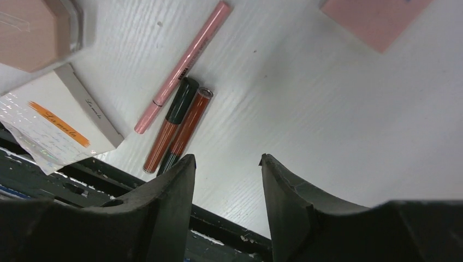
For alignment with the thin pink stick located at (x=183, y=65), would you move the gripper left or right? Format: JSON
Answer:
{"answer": "left"}
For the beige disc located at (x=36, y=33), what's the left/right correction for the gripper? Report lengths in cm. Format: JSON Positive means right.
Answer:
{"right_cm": -11.9}
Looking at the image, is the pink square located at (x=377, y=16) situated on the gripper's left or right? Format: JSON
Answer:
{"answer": "right"}
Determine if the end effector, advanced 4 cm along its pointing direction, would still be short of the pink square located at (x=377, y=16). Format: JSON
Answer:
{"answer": true}
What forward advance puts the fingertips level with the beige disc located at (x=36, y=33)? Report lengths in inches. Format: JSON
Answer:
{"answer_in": 2.3}
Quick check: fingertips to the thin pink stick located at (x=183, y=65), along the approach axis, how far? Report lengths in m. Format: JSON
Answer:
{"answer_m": 0.065}
